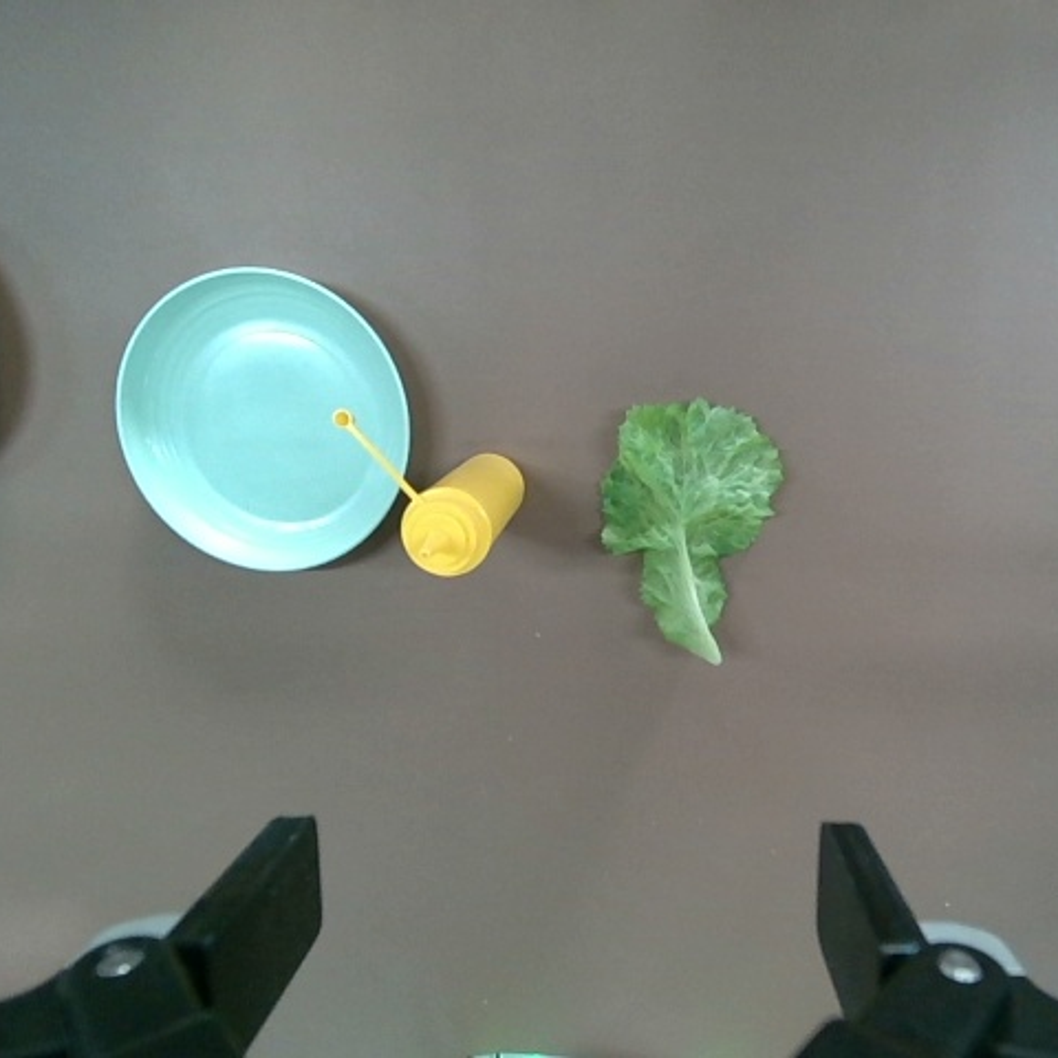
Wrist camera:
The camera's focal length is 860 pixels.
> For my lab report, what is the width of the mint green plate at (239, 369)?
a: 61 mm b: 348 mm c: 195 mm d: 109 mm
c
> Range to the green lettuce leaf at (688, 486)?
a: 897 mm b: 344 mm c: 213 mm d: 556 mm
d
> What's the distance to the mint green plate at (239, 369) from the camera position?
a: 399 mm b: 198 mm c: 567 mm d: 281 mm
c
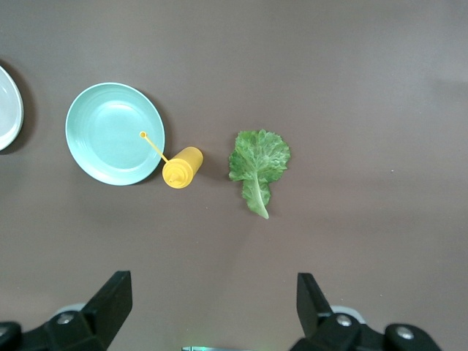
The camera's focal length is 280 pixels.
> Range to the mint green plate at (107, 116)?
a: 350 mm b: 556 mm c: 883 mm d: 1403 mm
b
> What's the distance to the green lettuce leaf at (260, 155) from the camera position?
a: 1042 mm b: 288 mm c: 151 mm d: 547 mm
d
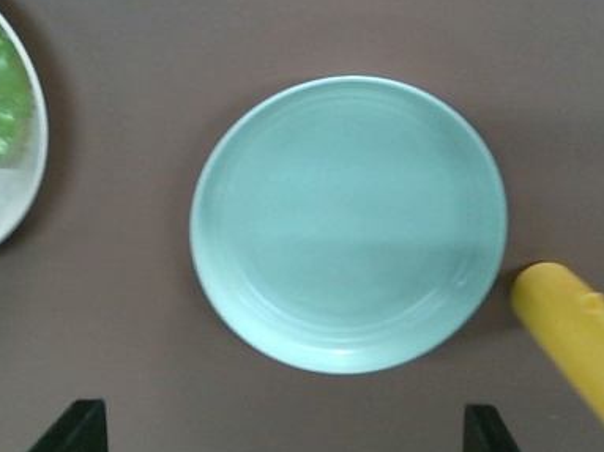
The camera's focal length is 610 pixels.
> Range to the mint green plate at (350, 202)?
a: 400 mm b: 219 mm c: 1329 mm d: 729 mm
a
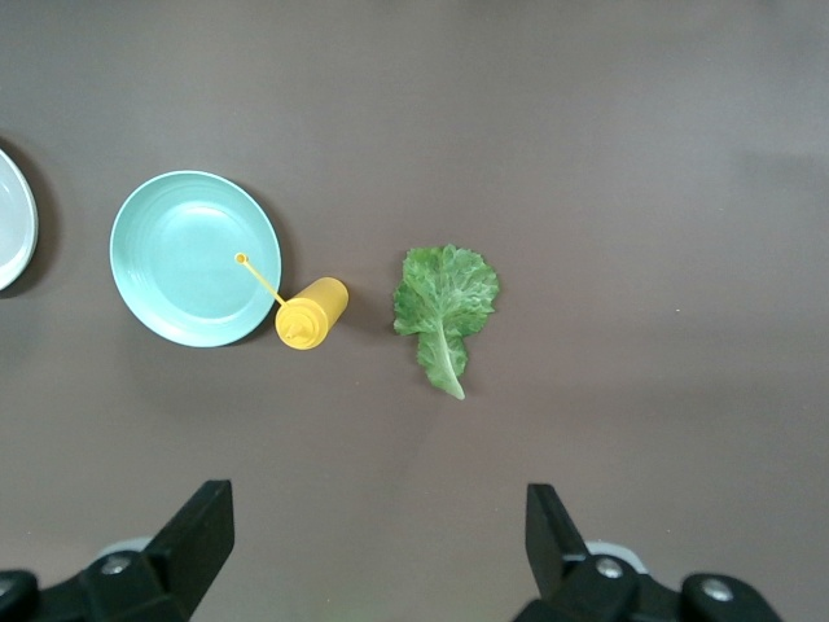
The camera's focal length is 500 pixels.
> Range to the green lettuce leaf at (447, 290)?
a: 291 mm b: 559 mm c: 152 mm
b
